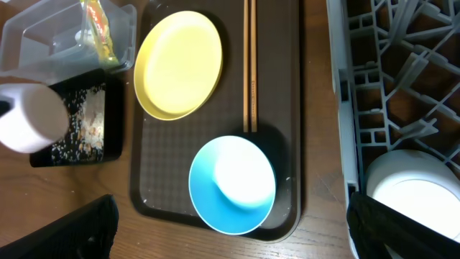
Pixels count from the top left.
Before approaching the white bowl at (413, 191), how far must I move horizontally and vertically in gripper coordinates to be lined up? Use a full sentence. The gripper should go 5.1 inches to the right and 1.4 inches down.
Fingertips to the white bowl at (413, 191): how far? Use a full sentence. The white bowl at (413, 191) sits 5.8 inches from the gripper's fingertips.
